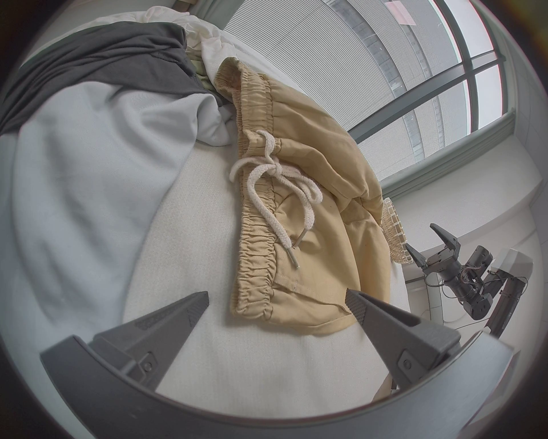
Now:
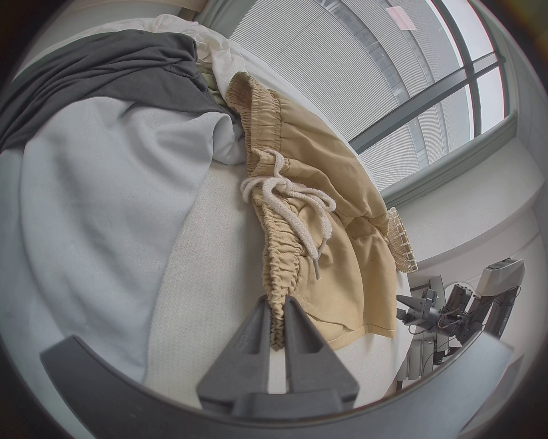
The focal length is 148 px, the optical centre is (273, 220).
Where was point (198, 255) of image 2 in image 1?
[177, 233]
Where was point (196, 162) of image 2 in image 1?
[179, 141]
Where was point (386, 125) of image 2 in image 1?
[383, 118]
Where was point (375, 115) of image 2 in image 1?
[371, 108]
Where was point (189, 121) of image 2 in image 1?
[174, 102]
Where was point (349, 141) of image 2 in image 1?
[345, 134]
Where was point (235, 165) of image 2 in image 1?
[222, 146]
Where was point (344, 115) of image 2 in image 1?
[340, 106]
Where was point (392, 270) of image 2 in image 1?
[385, 256]
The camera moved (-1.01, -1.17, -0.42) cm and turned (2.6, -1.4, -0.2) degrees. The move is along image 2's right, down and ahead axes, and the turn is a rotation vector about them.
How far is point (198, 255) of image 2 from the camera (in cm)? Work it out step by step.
In image 1: (177, 233)
Lens distortion: too large to triangulate
Estimated depth ≈ 9.1 cm
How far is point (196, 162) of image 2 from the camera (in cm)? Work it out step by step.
In image 1: (179, 141)
Lens distortion: too large to triangulate
Estimated depth ≈ 10.1 cm
